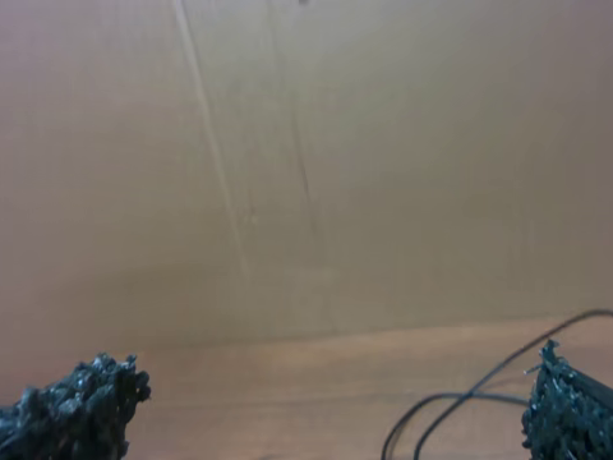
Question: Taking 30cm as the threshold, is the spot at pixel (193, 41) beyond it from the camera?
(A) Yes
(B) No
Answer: (A) Yes

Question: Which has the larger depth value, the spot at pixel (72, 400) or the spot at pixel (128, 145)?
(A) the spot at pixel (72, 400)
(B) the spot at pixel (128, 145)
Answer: (B) the spot at pixel (128, 145)

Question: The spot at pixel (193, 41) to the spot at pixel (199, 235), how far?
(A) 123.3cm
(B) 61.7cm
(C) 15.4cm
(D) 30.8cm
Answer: (D) 30.8cm

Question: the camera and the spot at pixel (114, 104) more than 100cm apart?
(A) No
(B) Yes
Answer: (A) No

